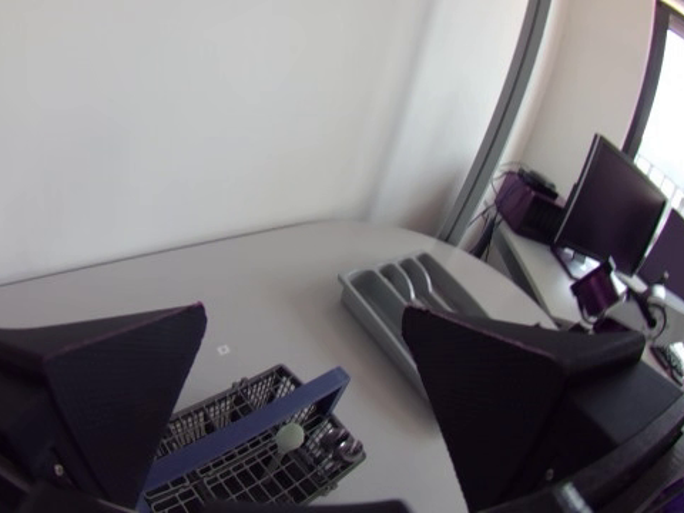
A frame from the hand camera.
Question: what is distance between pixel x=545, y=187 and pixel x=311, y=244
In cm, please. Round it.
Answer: 106 centimeters

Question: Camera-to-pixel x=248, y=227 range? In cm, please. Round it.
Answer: 74 centimeters

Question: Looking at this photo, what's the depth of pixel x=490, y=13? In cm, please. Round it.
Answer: 82 centimeters

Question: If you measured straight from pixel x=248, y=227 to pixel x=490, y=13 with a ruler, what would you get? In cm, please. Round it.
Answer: 110 centimeters

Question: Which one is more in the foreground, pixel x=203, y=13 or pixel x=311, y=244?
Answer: pixel x=203, y=13

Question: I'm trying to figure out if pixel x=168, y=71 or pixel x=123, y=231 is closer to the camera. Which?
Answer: pixel x=168, y=71

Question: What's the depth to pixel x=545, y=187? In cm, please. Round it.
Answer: 117 centimeters

